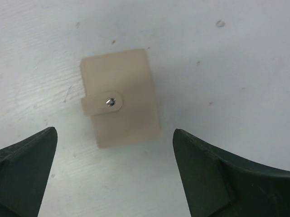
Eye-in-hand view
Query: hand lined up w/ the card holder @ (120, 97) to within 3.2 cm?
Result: nope
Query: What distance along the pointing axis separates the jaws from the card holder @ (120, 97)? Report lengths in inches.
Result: 3.2 in
